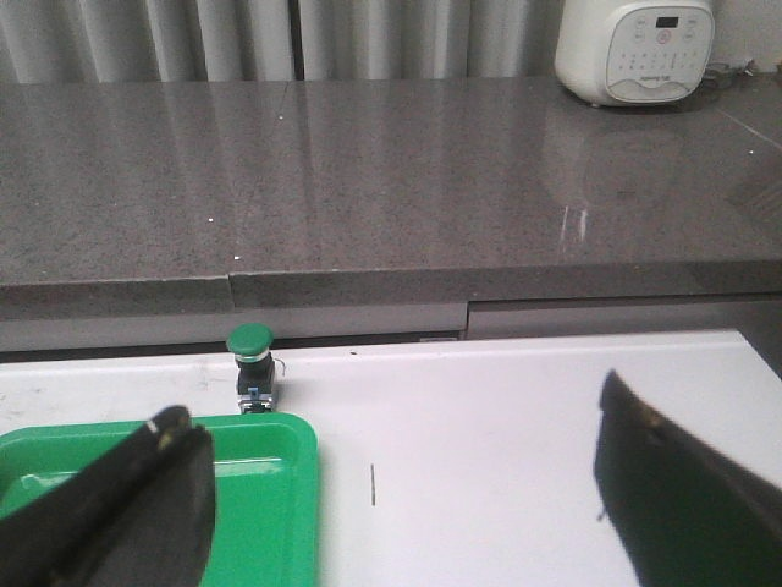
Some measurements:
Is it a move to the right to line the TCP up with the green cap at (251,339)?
No.
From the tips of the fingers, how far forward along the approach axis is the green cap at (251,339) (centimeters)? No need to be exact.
About 36 centimeters.
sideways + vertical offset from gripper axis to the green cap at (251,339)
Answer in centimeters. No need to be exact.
Left 12 centimeters and down 15 centimeters.
